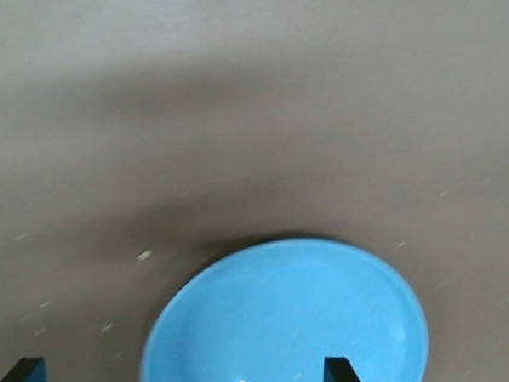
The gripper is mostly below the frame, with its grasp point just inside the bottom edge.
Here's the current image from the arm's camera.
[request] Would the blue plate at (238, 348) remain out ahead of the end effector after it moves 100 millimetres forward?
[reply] Yes.
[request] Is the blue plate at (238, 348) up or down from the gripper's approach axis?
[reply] down
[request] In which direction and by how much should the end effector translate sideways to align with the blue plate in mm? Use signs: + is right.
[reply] 26
